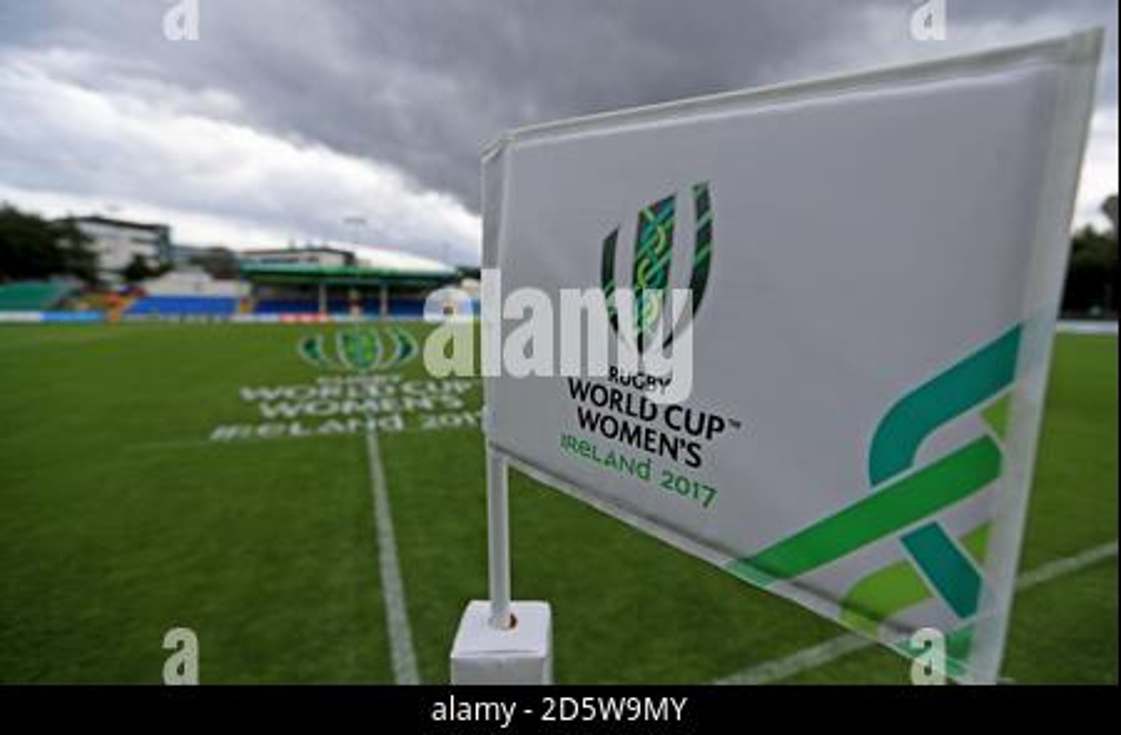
With the gripper opened to 30 cm, will the white flag fit between the fingers? Write 1 for yes and 0 for no.

0

distance camera the white flag
Reply in plain English.

The camera is separated from the white flag by 49.1 cm.

